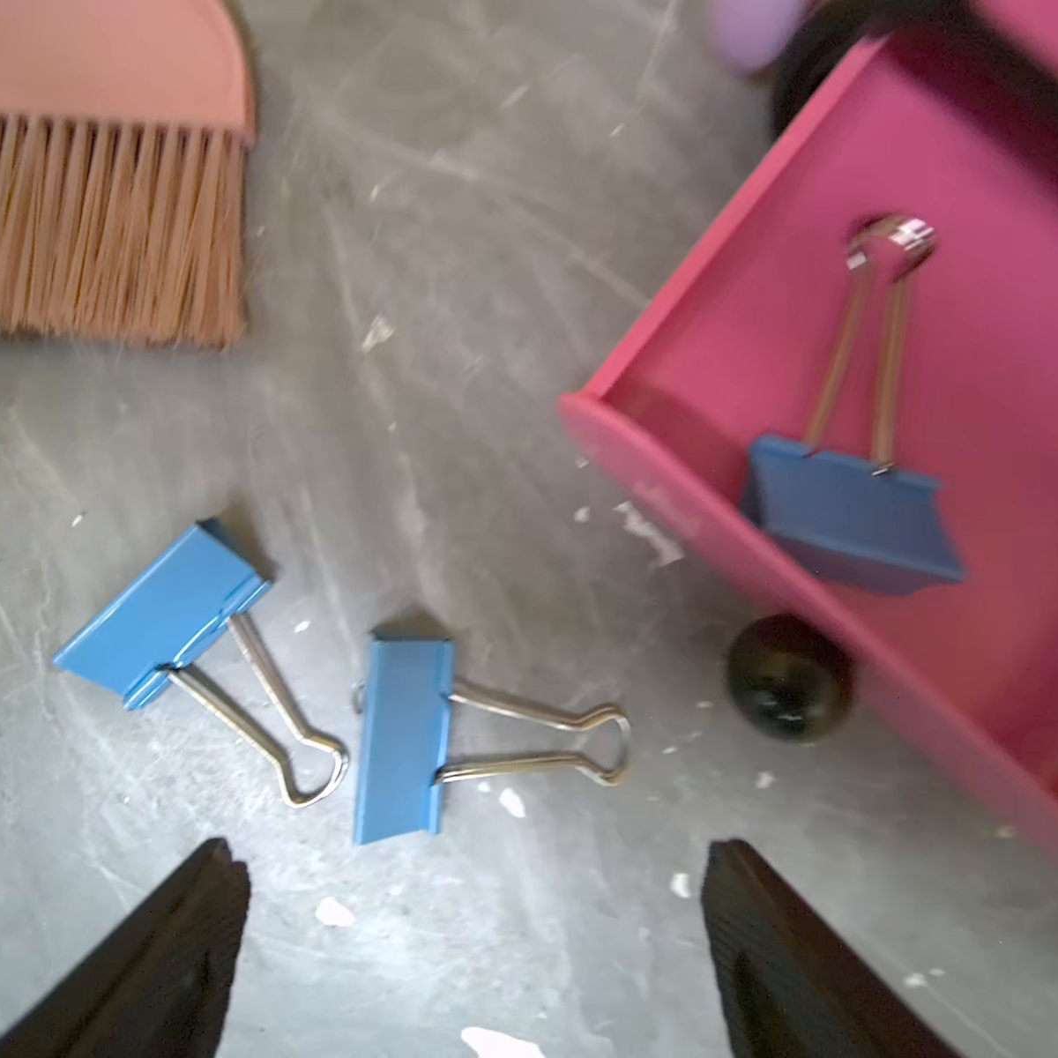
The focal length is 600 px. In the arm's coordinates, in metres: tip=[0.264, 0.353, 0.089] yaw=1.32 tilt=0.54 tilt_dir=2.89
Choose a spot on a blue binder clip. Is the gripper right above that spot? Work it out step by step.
Blue binder clip: pixel (133, 651)
Where the gripper would land: (468, 735)
Error right in the image ≈ -0.095 m
Error up in the image ≈ 0.024 m
Image right, in the arm's axes = (cos(yaw), sin(yaw)) = (cos(1.32), sin(1.32)) = (0.248, 0.969)
Image up, in the arm's axes = (-sin(yaw), cos(yaw)) = (-0.969, 0.248)
Move = error right × image right + error up × image up = -0.095 × (0.248, 0.969) + 0.024 × (-0.969, 0.248) = (-0.047, -0.086) m
Target = tip + move = (0.264, 0.353) + (-0.047, -0.086) = (0.217, 0.267) m
Distance to move = √((-0.047)² + (-0.086)²) = 0.098 m
Lined up (within 0.02 m)? 0.098 ≥ 0.02, so no
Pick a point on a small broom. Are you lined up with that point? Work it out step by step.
Small broom: pixel (45, 126)
Where the gripper would land: (468, 735)
Error right in the image ≈ -0.128 m
Error up in the image ≈ 0.170 m
Image right, in the arm's axes = (cos(yaw), sin(yaw)) = (cos(1.32), sin(1.32)) = (0.248, 0.969)
Image up, in the arm's axes = (-sin(yaw), cos(yaw)) = (-0.969, 0.248)
Move = error right × image right + error up × image up = -0.128 × (0.248, 0.969) + 0.170 × (-0.969, 0.248) = (-0.196, -0.082) m
Target = tip + move = (0.264, 0.353) + (-0.196, -0.082) = (0.068, 0.271) m
Distance to move = √((-0.196)² + (-0.082)²) = 0.212 m
Lined up (within 0.02 m)? 0.212 ≥ 0.02, so no
